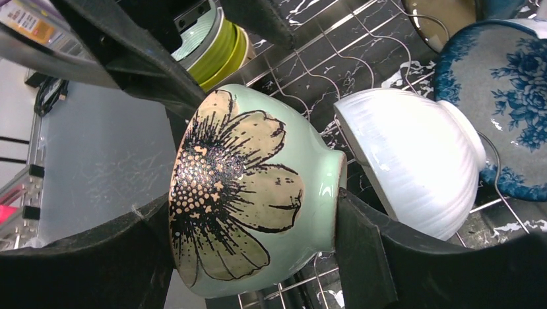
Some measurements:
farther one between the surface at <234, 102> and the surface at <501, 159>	The surface at <501, 159>.
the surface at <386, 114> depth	0.167 metres.
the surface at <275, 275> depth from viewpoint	0.121 metres.
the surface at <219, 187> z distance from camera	0.114 metres.
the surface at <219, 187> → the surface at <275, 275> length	0.045 metres.
